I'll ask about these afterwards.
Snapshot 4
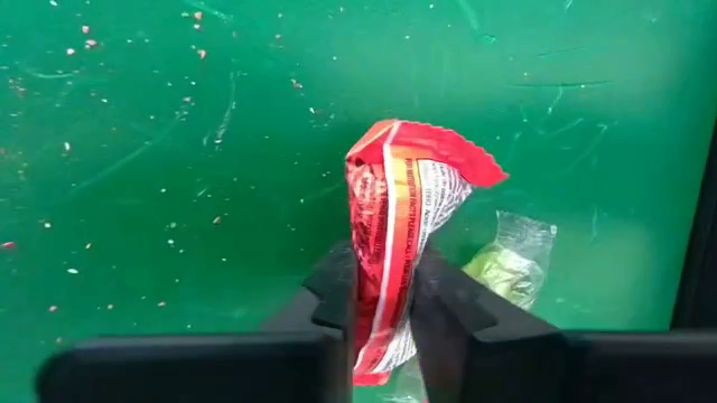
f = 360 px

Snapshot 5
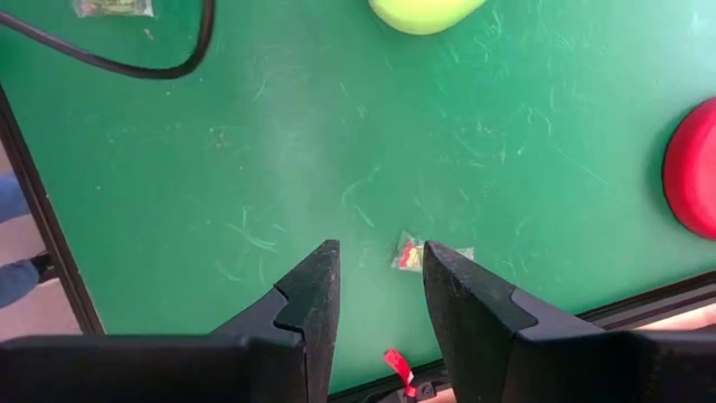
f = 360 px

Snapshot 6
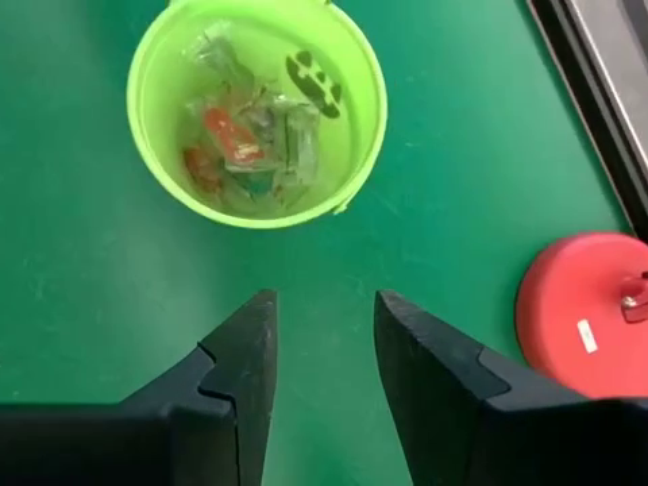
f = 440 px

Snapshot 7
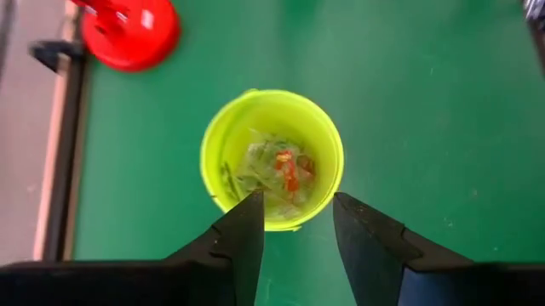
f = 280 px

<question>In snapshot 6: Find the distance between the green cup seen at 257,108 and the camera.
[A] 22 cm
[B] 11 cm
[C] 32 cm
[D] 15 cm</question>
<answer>C</answer>
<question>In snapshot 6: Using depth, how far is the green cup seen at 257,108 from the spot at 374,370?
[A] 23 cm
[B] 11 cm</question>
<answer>A</answer>
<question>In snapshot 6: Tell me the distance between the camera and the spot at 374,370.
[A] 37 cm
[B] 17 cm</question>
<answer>A</answer>
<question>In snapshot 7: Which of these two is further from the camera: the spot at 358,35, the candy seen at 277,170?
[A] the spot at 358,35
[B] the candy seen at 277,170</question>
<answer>A</answer>
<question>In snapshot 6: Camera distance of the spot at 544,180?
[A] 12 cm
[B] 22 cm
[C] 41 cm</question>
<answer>C</answer>
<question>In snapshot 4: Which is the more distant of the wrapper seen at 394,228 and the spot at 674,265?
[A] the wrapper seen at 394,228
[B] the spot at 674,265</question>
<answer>B</answer>
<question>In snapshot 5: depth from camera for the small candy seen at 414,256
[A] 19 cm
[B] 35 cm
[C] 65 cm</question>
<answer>B</answer>
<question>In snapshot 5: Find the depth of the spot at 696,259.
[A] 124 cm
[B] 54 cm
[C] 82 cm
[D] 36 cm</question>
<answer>D</answer>
